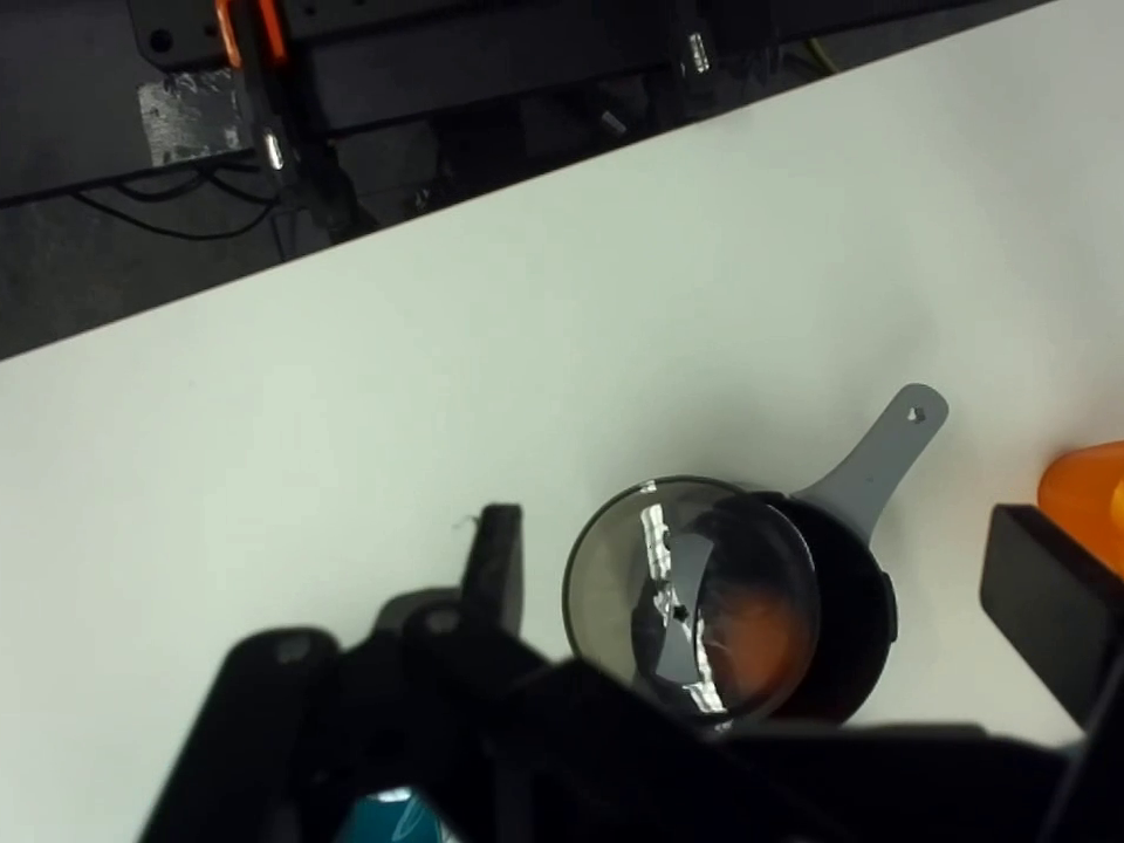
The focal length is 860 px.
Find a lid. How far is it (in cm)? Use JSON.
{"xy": [689, 593], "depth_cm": 37.1}
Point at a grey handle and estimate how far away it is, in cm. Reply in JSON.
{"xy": [849, 493], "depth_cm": 38.1}
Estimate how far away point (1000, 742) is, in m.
0.096
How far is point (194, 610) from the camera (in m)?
0.455
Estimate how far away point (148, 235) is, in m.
1.274
